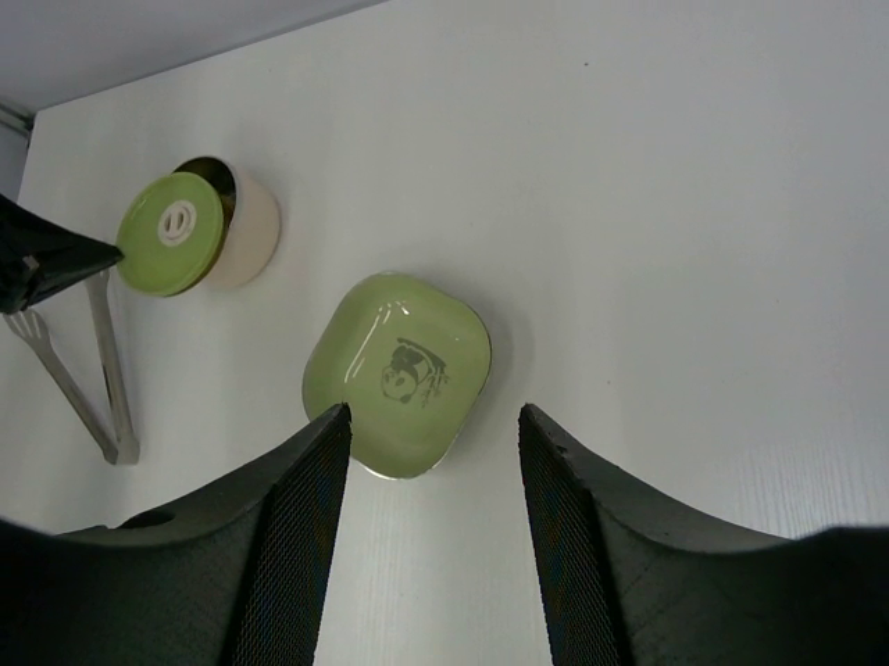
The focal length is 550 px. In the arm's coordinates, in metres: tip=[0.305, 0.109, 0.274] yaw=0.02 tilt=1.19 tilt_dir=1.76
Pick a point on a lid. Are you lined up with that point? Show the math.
Lid: at (171, 232)
Where the gripper would land if it went straight down: (578, 464)
Offset right in the image ≈ -0.326 m
Offset up in the image ≈ 0.201 m
Image right, in the arm's axes = (cos(yaw), sin(yaw)) = (cos(0.02), sin(0.02)) = (1.000, 0.020)
Image up, in the arm's axes = (-sin(yaw), cos(yaw)) = (-0.020, 1.000)
Move = offset right × image right + offset up × image up = -0.326 × (1.000, 0.020) + 0.201 × (-0.020, 1.000) = (-0.330, 0.194) m
New position = tip + move = (0.305, 0.109) + (-0.330, 0.194) = (-0.025, 0.303) m
Distance to move = √((-0.330)² + 0.194²) = 0.383 m
Lined up (within 0.02 m)? 0.383 ≥ 0.02, so no
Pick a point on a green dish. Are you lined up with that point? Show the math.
Green dish: at (403, 353)
Where the gripper would land if it went straight down: (578, 464)
Offset right in the image ≈ -0.136 m
Offset up in the image ≈ 0.093 m
Image right, in the arm's axes = (cos(yaw), sin(yaw)) = (cos(0.02), sin(0.02)) = (1.000, 0.020)
Image up, in the arm's axes = (-sin(yaw), cos(yaw)) = (-0.020, 1.000)
Move = offset right × image right + offset up × image up = -0.136 × (1.000, 0.020) + 0.093 × (-0.020, 1.000) = (-0.138, 0.090) m
New position = tip + move = (0.305, 0.109) + (-0.138, 0.090) = (0.167, 0.199) m
Distance to move = √((-0.138)² + 0.090²) = 0.165 m
Lined up (within 0.02 m)? 0.165 ≥ 0.02, so no
